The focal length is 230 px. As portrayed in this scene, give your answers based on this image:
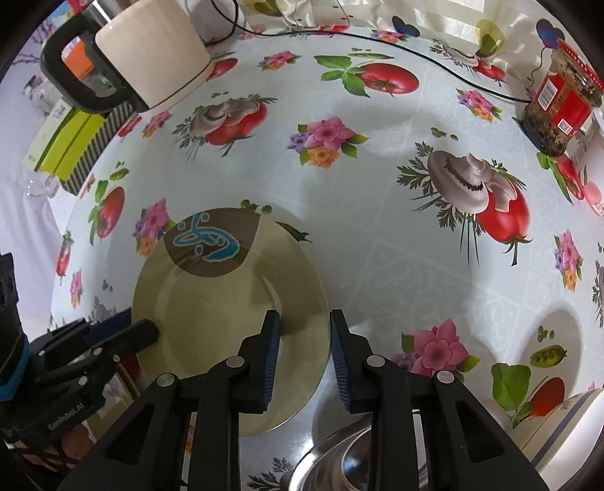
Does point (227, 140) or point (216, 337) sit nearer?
point (216, 337)

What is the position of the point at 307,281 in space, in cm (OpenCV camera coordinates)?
(0.3, 1.3, 12.3)

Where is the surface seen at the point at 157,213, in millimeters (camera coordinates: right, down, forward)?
(-133, -40, 183)

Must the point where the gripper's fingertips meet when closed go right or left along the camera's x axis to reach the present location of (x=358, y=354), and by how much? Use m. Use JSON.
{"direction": "right", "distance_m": 0.021}

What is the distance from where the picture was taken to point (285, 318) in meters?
0.13

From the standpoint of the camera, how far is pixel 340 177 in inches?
6.02

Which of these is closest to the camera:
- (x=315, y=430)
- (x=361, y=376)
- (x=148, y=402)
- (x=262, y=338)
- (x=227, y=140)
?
(x=148, y=402)

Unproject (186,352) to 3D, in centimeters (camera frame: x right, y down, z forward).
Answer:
(-8.0, 6.7, 13.9)

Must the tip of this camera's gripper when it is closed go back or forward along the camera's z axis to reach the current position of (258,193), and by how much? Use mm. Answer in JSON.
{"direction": "forward", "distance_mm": 34}

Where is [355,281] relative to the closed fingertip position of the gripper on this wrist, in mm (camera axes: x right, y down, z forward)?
(31, -22, 5)

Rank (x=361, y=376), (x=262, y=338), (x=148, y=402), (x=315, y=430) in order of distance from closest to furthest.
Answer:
(x=148, y=402) → (x=361, y=376) → (x=262, y=338) → (x=315, y=430)

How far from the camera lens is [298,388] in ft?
0.36

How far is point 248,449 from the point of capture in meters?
0.12

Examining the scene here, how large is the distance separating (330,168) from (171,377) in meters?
0.15

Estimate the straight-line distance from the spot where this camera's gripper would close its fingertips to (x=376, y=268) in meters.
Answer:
0.05

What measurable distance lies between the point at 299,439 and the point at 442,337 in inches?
4.32

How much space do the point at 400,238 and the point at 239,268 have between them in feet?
0.34

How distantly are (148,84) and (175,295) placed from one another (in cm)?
27.8

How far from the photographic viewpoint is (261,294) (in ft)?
0.44

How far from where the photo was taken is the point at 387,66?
180 millimetres

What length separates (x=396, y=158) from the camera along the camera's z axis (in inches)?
5.86

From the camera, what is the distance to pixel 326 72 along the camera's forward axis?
0.625 ft

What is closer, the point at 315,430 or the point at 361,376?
the point at 361,376

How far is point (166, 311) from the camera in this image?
14.6 centimetres

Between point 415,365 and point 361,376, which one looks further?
point 415,365

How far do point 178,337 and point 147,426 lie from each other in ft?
0.33

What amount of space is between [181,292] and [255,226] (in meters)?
0.07
